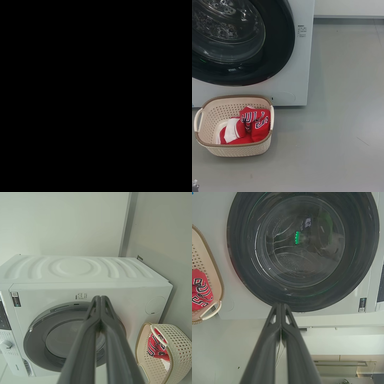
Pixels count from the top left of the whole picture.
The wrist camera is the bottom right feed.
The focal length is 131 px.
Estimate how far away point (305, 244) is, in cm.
43.5
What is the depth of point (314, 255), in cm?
44.4
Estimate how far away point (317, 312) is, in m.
0.524
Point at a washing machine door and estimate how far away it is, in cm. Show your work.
Position in the image: (302, 250)
Edge pixels: (229, 252), (375, 252)
Apparent size = 375 − 229 = 146 px
Real size ≈ 45.1 cm
Distance = focal length × real size ÷ apparent size = 131 × 45.1 ÷ 146 = 40.5 cm
